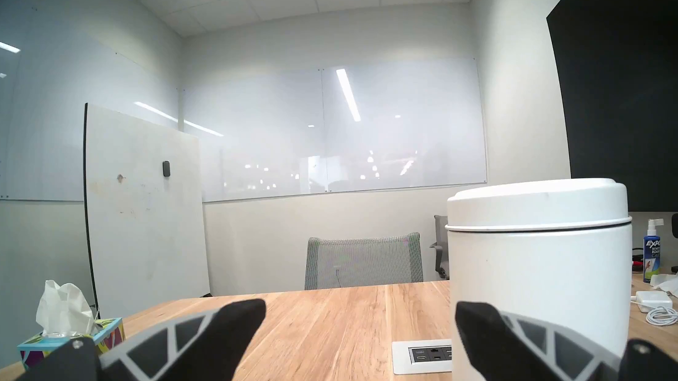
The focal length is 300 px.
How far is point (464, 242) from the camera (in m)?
0.258
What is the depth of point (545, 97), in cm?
161.4
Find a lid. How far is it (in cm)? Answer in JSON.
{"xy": [564, 203], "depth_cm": 19.9}
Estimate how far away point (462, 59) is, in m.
2.721
